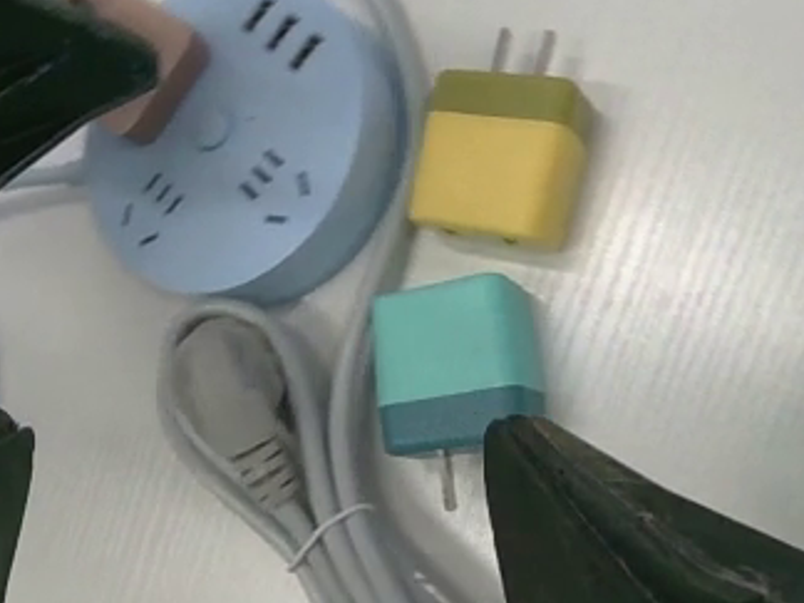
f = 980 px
If a cover slid in from the right edge of the image, would the teal adapter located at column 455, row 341 be hidden before or after the round blue power strip?
before
Which of the yellow charger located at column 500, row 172 or the teal adapter would a wiper moving upward from the image's bottom border reach sooner?
the teal adapter
Which edge of the photo, left or right, is the round blue power strip nearer to?
left
Sweeping a ruler's edge top-to-bottom across the picture, which object does it meet first, the round blue power strip or the teal adapter?
the round blue power strip
